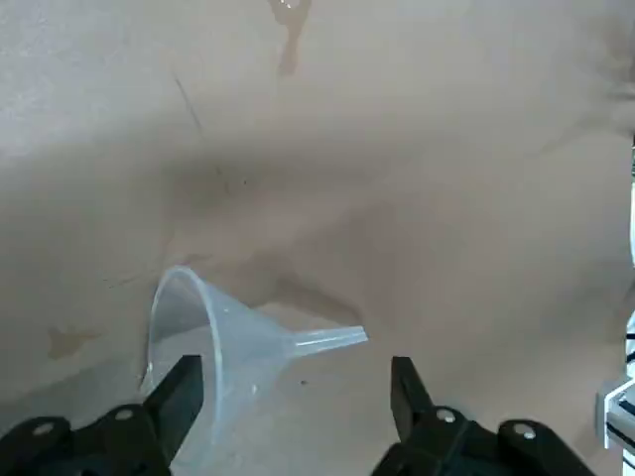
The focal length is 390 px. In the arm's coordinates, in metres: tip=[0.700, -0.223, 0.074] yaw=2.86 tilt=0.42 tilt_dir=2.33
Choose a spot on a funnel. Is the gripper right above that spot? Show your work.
Funnel: at (243, 347)
Going straight down, the gripper lands at: (260, 291)
Gap right in the picture ≈ -0.014 m
Gap up in the picture ≈ -0.023 m
Picture right, in the arm's axes = (cos(yaw), sin(yaw)) = (cos(2.86), sin(2.86)) = (-0.961, 0.278)
Picture up, in the arm's axes = (-sin(yaw), cos(yaw)) = (-0.278, -0.961)
Move = gap right · picture right + gap up · picture up = -0.014 · (-0.961, 0.278) + (-0.023) · (-0.278, -0.961) = (0.020, 0.018) m
Goal = tip + move = (0.700, -0.223) + (0.020, 0.018) = (0.720, -0.205) m
Length of the move = √(0.020² + 0.018²) = 0.027 m
Lined up (within 0.02 m)? 0.027 ≥ 0.02, so no
